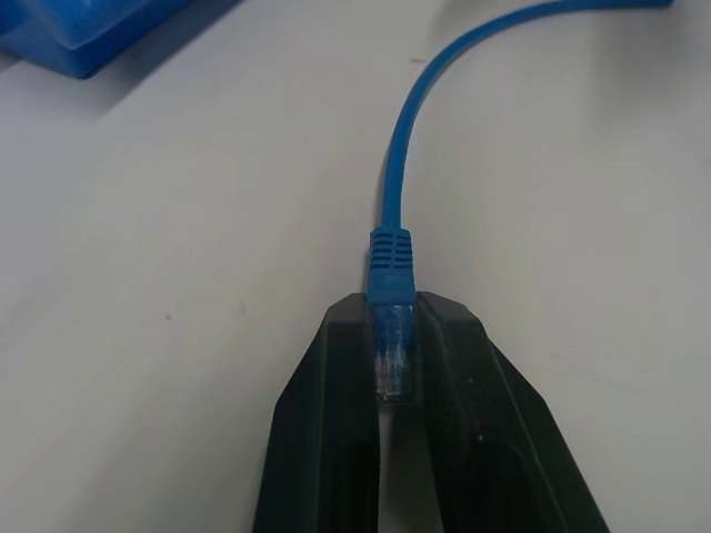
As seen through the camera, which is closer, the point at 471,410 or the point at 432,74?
the point at 471,410

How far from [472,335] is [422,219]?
4.9 cm

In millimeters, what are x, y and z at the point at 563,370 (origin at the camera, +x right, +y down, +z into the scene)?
(45, 22, 93)

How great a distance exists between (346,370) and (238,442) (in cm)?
3.3

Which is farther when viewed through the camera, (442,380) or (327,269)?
(327,269)

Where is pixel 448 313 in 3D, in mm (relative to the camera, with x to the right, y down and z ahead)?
(17, 8, 81)

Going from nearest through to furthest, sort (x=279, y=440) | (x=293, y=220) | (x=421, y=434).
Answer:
(x=279, y=440), (x=421, y=434), (x=293, y=220)

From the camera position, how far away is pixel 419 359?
0.084 metres

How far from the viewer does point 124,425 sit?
0.089 m

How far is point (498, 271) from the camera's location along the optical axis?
0.106m

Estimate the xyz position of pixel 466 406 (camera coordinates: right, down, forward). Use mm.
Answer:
(16, 20, 63)

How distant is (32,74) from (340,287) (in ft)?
0.458

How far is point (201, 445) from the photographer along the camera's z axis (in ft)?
0.283

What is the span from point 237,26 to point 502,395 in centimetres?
17.3

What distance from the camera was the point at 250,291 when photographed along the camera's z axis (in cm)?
10.4

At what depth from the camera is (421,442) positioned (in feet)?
0.281

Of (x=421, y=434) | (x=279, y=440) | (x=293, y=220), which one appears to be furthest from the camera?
(x=293, y=220)

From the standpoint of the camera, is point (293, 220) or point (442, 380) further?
point (293, 220)

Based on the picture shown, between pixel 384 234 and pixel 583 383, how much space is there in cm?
5.4

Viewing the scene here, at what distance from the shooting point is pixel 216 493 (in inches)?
3.20

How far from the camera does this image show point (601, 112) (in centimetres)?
14.0

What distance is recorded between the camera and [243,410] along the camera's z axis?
0.089 meters

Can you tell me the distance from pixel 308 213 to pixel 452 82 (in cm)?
7.3
